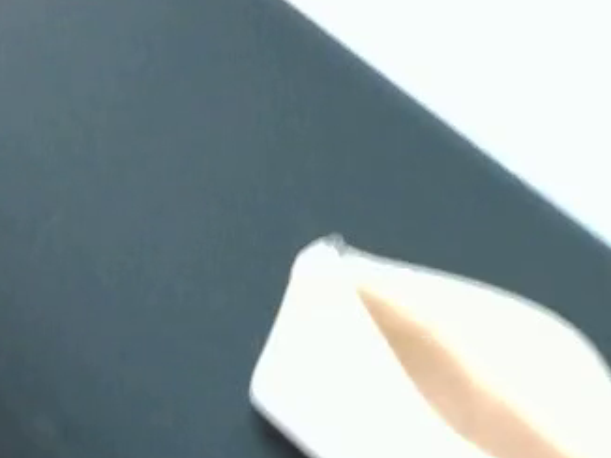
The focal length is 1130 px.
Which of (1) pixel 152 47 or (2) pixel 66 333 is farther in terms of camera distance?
(1) pixel 152 47

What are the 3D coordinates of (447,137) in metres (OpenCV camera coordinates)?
(0.076, -0.049, 0.615)

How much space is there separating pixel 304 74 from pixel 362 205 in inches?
3.63

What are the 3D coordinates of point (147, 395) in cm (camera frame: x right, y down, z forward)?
(-6.8, 7.2, 49.4)

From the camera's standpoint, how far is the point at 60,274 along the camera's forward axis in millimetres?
526

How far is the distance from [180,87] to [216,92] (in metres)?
0.018

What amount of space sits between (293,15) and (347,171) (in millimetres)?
113

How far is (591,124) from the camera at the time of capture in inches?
23.46

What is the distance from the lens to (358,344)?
0.470 m

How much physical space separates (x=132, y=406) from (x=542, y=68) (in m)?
0.278

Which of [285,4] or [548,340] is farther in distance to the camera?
[285,4]

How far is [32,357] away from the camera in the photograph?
498 millimetres

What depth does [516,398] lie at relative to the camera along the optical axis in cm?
50.3

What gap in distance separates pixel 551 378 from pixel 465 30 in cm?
21.3

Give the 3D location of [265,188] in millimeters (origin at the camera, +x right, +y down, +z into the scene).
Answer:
(-20, -20, 574)

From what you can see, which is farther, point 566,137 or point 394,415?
point 566,137

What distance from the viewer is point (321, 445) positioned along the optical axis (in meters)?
0.484

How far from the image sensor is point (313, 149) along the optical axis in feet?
1.953

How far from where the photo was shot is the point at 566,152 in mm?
615

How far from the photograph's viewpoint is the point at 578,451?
0.495 m

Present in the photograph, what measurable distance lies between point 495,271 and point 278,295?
0.112m
